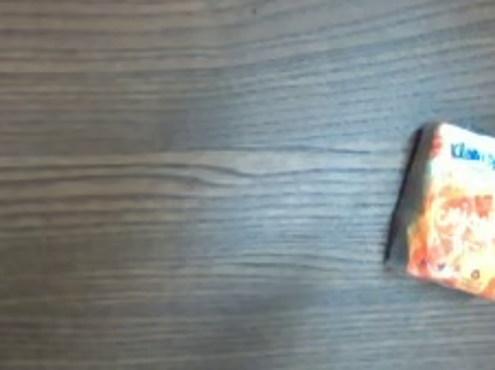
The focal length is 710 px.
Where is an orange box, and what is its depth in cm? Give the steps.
Location: (465, 185)
Edges: (438, 284), (482, 137)
Apparent span = sqrt((482 - 438)^2 + (284 - 137)^2) = 153 px
Actual span: about 7.3 cm
Depth = focal length * actual span / apparent span = 710 * 7.3 / 153 = 33.9 cm
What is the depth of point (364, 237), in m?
0.356
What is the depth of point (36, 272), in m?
0.332
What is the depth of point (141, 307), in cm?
33.8
